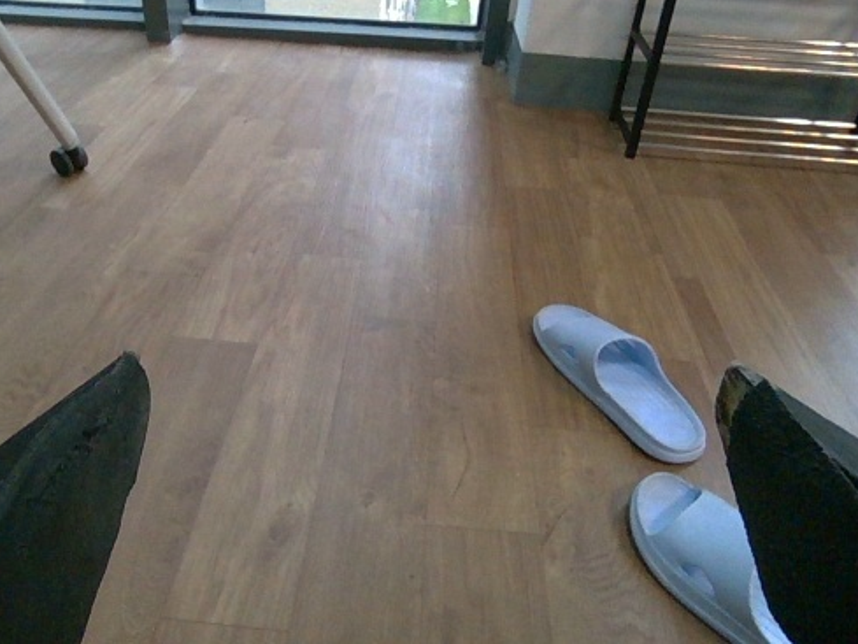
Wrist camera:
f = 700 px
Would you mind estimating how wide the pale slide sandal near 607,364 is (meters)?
It measures about 0.092 meters.
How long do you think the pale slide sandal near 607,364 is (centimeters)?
Around 23.3 centimeters, longest side.
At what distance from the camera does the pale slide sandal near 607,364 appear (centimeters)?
Estimated at 79.4 centimeters.
